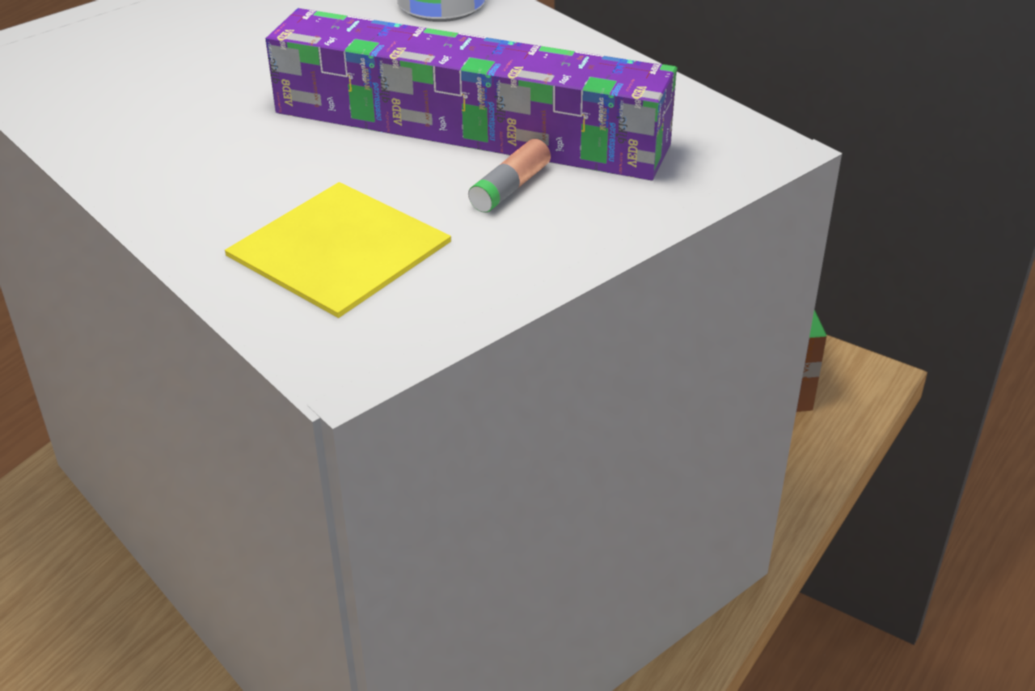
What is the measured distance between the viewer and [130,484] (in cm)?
78.6

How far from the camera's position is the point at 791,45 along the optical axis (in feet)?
4.090

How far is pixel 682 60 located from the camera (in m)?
1.324

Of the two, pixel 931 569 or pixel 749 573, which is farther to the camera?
pixel 931 569

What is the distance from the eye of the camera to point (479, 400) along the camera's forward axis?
554 mm

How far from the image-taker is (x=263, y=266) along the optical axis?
57.6 cm

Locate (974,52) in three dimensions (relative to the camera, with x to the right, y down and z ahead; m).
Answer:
(0.401, -0.257, 1.149)

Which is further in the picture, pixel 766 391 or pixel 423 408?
pixel 766 391

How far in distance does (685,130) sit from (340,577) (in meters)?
0.285

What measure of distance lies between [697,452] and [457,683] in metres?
0.176

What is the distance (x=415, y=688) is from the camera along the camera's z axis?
63.5 centimetres

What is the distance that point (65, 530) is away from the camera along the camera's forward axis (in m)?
0.887

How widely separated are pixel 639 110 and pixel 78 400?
0.400 m

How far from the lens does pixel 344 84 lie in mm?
659

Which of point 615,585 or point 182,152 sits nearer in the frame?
point 182,152

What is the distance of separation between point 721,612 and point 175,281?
0.426 m

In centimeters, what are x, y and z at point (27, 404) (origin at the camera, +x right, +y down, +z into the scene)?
(-72.7, 8.7, 194.6)

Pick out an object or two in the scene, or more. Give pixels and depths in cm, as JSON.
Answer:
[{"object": "tile", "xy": [338, 248], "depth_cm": 58.6}]
